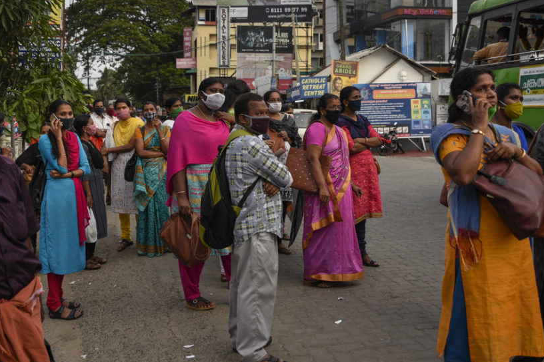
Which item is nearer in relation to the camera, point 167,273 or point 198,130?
point 198,130

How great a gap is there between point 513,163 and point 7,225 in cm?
232

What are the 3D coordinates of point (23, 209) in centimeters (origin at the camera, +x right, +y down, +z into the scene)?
(-104, 12, 255)

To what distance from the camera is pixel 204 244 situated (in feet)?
15.2

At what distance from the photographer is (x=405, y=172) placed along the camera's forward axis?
16895 millimetres

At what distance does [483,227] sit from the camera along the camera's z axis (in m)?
3.08

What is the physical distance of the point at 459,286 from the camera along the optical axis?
10.3ft

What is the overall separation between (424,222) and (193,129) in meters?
5.25

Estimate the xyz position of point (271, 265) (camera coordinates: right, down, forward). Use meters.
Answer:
(0.00, 0.54, 4.00)

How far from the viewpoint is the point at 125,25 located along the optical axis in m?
38.9

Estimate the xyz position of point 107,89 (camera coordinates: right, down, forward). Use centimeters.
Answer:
(-1838, -1024, 6830)

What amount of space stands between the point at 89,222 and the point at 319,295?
2.20 meters

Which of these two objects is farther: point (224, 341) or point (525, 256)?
point (224, 341)

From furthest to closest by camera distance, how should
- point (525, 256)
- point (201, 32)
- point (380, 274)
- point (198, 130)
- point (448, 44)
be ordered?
point (201, 32)
point (448, 44)
point (380, 274)
point (198, 130)
point (525, 256)

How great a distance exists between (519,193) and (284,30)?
37.5 m

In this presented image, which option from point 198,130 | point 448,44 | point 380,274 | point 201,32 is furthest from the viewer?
point 201,32

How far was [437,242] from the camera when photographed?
7904 millimetres

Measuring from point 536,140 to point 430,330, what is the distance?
1642mm

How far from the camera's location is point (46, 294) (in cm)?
581

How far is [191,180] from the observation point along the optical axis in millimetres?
5215

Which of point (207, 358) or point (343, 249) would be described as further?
point (343, 249)

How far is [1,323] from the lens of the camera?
2.37 m

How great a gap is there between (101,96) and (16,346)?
70.7m
